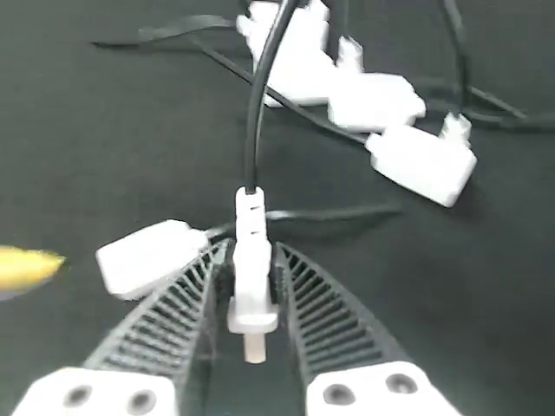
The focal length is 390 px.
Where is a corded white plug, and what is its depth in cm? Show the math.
Location: (432, 165)
Edges: (416, 128), (430, 198)
Apparent size = sqrt((430 - 416)**2 + (198 - 128)**2) = 71 px
Actual size ~ 4.4 cm
Depth = focal length * actual size / apparent size = 390 * 4.4 / 71 = 24.2 cm
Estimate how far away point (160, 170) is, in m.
0.271
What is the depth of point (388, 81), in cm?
27.0
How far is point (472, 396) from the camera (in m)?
0.197
